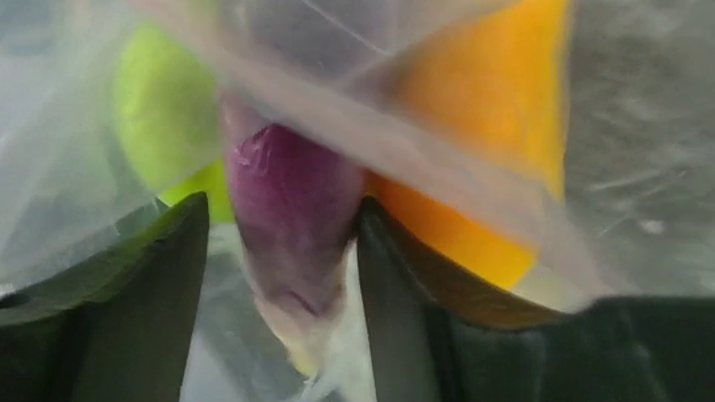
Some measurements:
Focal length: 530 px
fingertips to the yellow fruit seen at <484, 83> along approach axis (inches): 0.6
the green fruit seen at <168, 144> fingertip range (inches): 1.7
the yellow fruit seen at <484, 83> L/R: right
